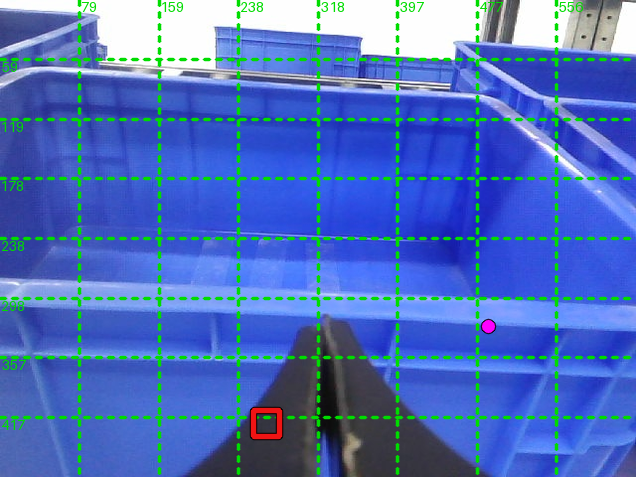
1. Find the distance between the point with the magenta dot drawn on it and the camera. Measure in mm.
188 mm
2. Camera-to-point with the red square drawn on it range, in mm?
74 mm
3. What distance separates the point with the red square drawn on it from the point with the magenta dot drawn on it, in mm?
136 mm
